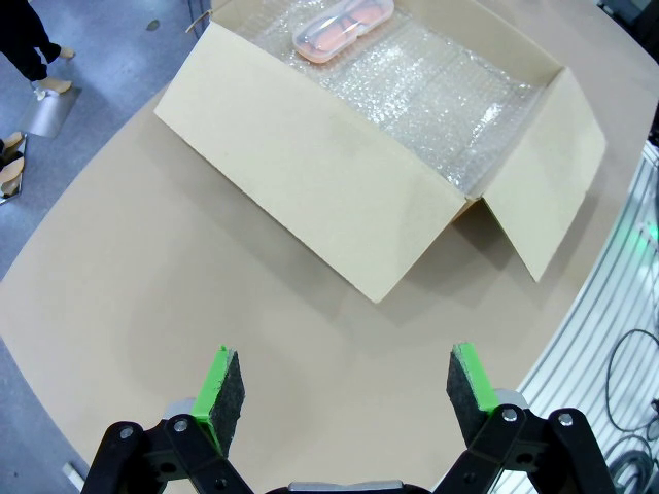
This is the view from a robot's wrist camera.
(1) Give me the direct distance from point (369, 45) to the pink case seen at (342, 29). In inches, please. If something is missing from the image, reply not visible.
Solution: Around 1.7 inches
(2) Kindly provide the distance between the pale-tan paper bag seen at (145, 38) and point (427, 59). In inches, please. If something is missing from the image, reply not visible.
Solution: not visible
